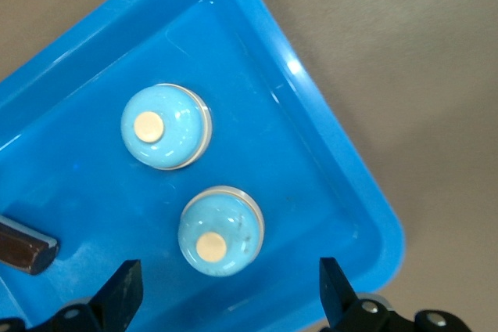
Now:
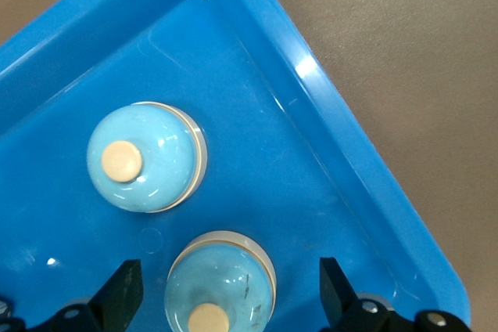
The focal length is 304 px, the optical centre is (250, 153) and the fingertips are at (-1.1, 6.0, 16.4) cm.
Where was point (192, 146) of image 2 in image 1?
[201, 119]
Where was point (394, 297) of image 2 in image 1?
[353, 239]
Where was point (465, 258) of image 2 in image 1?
[409, 210]
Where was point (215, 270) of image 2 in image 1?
[216, 211]
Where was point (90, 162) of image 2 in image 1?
[123, 127]
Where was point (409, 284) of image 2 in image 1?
[364, 228]
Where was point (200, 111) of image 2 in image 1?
[207, 92]
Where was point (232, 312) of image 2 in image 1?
[229, 239]
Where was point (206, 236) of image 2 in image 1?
[210, 188]
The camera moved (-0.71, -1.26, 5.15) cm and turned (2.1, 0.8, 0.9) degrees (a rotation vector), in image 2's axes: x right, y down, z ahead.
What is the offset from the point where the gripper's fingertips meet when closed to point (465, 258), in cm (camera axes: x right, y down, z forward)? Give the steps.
In image 1: (409, 210)
Lens distortion: small
With the camera's turn undone = (409, 210) rotated by (-2.1, -0.8, -0.9) degrees = (406, 219)
Disparity in x = 406 - 465 = -59 px
Pixels from centre = 406 - 250 = 156 px
Depth = (focal length * move right - pixels from centre * move ahead) / disparity = (304 * (-0.71) - 156 * 5.15) / (-59) = (-215.84 - 803.4) / (-59) = -1019.24 / (-59) = 17.3 cm
Right of the camera ≈ 12.4 cm
Down from the camera ≈ 6.0 cm
Offset = (right, down, depth) - fingertips = (12.4, 6.0, 17.3) - (-1.1, 6.0, 16.4) = (13.5, 0.0, 0.9) cm
Would the fingertips close on that exact spot? no
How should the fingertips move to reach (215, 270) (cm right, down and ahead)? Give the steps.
In image 1: (216, 211)
Lens distortion: small
With the camera's turn undone = (216, 211) rotated by (-2.1, -0.8, -0.9) degrees = (212, 223)
Disparity in y = 223 - 270 = -47 px
Pixels from centre = 223 - 153 = 70 px
Depth = (focal length * move down - pixels from centre * move ahead) / disparity = (304 * (-1.26) - 70 * 5.15) / (-47) = (-383.04 - 360.5) / (-47) = -743.54 / (-47) = 15.8 cm
Right of the camera = (x - centre x) * depth / focal length = (215 - 250) * 15.8 / 304 = -1.8 cm
Down from the camera = (y - centre y) * depth / focal length = (270 - 153) * 15.8 / 304 = 6.1 cm
Offset = (right, down, depth) - fingertips = (-1.8, 6.1, 15.8) - (-1.1, 6.0, 16.4) = (-0.7, 0.1, -0.6) cm
Would the fingertips close on that exact spot? yes
